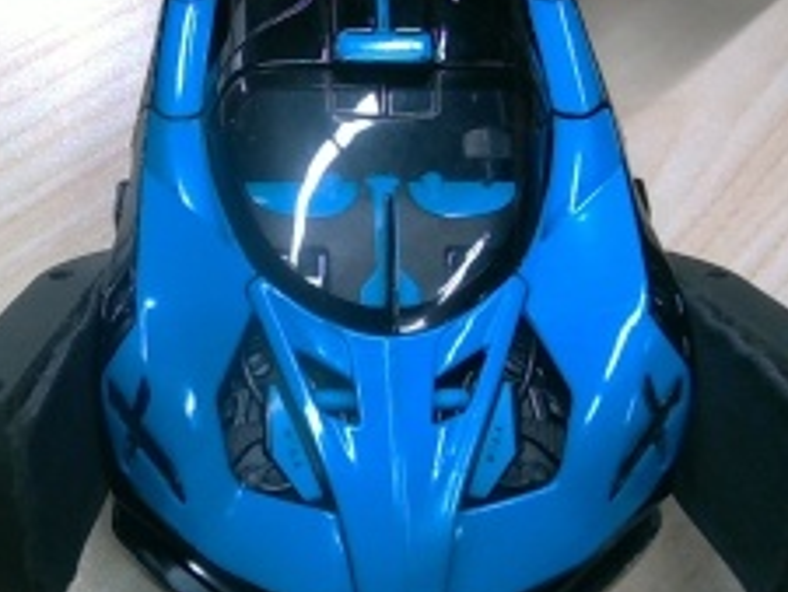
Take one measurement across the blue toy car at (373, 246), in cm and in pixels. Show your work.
Real span ≈ 5.8 cm
Edge pixels: (117, 246), (656, 246)
Apparent span = 656 − 117 = 539 px
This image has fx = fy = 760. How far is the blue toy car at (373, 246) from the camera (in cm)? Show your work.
Depth = focal length × real span ÷ apparent span = 760 × 5.8 ÷ 539 = 8.2 cm
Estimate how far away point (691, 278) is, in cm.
8.4
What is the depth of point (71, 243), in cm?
11.9
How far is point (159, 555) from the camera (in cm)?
7.8
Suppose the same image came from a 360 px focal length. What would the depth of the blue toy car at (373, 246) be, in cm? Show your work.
Depth = focal length × real span ÷ apparent span = 360 × 5.8 ÷ 539 = 3.9 cm
